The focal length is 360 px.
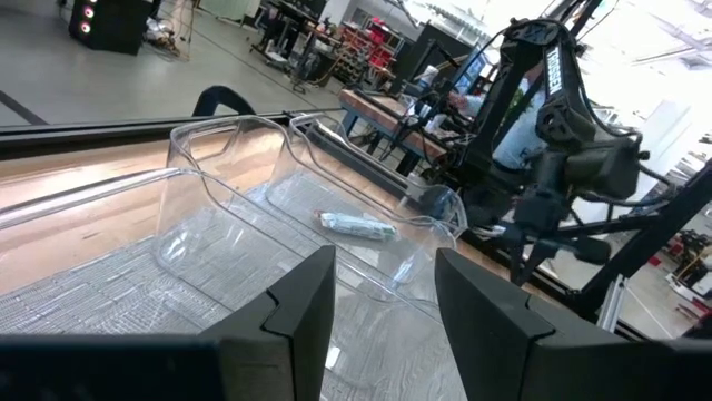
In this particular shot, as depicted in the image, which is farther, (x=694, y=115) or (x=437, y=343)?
(x=694, y=115)

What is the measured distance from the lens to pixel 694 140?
3.428m

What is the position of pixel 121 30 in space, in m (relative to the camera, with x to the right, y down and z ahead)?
(-2.056, -1.500, 3.092)

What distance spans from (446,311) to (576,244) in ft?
1.517

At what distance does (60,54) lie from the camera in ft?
8.564

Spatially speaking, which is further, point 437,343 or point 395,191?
point 395,191

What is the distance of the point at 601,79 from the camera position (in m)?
4.175

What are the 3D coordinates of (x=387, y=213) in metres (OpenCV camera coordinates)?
(0.050, 0.017, 0.625)

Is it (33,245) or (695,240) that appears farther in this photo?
(695,240)

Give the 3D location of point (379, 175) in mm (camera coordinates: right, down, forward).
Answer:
(44, -58, 748)

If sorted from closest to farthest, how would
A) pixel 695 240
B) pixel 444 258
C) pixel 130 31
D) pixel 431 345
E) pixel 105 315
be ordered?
1. pixel 444 258
2. pixel 105 315
3. pixel 431 345
4. pixel 130 31
5. pixel 695 240

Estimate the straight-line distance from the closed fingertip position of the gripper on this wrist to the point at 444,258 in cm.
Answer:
1.8

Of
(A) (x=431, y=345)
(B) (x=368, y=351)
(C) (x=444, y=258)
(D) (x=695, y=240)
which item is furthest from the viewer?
(D) (x=695, y=240)

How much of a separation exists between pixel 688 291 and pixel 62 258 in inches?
194.49

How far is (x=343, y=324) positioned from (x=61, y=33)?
12.687ft

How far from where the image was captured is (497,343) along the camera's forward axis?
0.070 m

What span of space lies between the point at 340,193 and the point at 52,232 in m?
0.392

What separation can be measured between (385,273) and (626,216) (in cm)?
51.8

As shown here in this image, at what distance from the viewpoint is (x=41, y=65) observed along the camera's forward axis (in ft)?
7.744

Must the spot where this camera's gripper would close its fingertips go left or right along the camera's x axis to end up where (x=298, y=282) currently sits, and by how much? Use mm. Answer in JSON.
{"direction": "left", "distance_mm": 23}

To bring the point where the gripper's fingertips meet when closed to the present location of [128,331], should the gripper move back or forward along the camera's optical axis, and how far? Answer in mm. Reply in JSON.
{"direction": "forward", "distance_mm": 118}

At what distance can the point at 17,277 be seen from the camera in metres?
0.221

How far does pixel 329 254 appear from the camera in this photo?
9.8 cm

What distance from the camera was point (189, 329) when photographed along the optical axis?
25.1 centimetres

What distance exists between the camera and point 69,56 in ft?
8.741

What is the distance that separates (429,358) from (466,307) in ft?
1.002

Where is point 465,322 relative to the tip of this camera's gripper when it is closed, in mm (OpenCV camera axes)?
(15, 9, -25)
